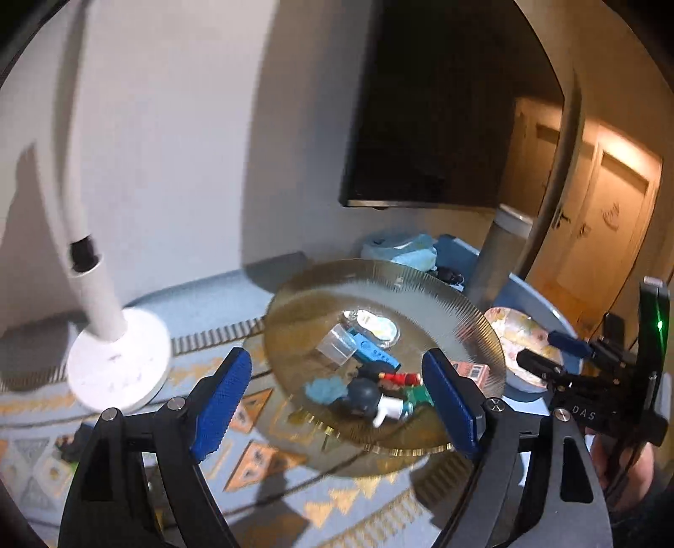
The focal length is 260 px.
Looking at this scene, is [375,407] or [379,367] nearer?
[375,407]

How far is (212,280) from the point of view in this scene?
0.355 meters

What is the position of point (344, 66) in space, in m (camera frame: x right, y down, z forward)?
(0.015, -0.297, 0.267)

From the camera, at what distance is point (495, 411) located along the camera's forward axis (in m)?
0.065

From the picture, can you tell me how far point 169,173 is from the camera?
0.242 metres

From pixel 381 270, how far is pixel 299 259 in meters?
0.136

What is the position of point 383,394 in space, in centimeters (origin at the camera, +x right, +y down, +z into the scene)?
(5.1, 11.5, 24.4)

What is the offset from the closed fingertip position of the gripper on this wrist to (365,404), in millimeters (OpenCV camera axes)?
(30, 79, 90)

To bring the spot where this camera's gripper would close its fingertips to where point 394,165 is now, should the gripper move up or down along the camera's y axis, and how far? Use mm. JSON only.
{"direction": "up", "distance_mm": 176}

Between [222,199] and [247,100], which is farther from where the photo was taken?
[222,199]

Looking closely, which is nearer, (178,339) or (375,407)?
(375,407)

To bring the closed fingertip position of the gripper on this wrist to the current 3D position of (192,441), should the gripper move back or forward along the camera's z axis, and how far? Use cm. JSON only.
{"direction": "back", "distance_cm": 7.4}

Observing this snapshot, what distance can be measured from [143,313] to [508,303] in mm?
609

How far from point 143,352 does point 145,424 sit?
0.236m

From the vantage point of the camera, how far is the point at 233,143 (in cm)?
26.7

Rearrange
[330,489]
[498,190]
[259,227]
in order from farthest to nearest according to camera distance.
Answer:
[498,190], [259,227], [330,489]

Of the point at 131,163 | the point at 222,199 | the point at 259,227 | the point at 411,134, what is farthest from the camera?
the point at 259,227

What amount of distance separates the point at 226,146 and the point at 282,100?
0.091 meters

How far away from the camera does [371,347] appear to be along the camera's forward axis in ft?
1.009

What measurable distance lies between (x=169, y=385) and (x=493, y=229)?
504 millimetres

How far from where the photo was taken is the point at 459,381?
0.083m

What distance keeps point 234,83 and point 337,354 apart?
343mm

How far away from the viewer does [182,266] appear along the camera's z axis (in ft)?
1.043

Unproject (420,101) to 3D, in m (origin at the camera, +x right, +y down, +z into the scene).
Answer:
(0.106, -0.220, 0.248)

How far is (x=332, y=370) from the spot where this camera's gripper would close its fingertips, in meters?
0.169

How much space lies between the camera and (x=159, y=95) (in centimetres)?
17.9

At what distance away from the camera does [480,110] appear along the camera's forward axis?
0.997 ft
